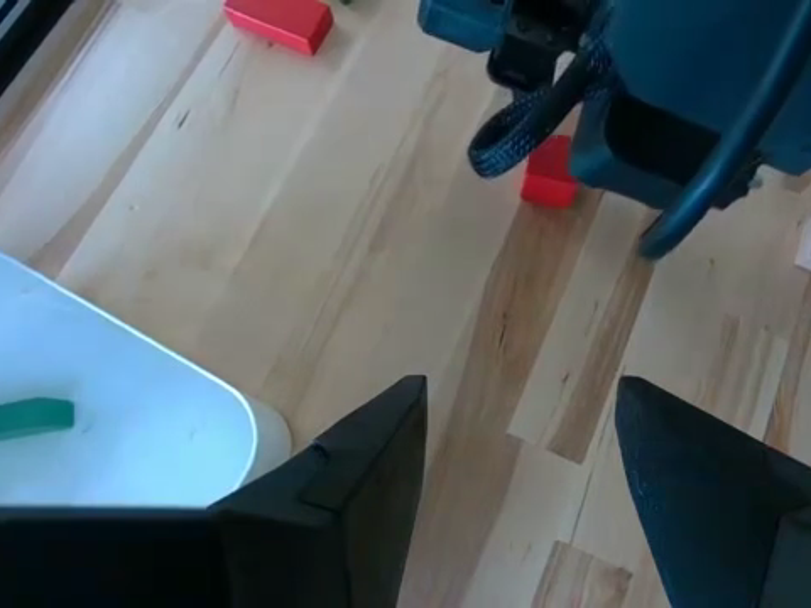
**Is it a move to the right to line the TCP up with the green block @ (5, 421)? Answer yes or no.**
No.

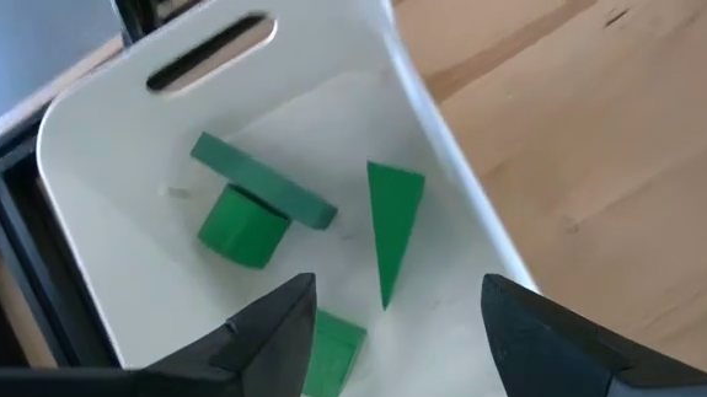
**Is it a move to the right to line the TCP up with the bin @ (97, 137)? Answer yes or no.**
No.

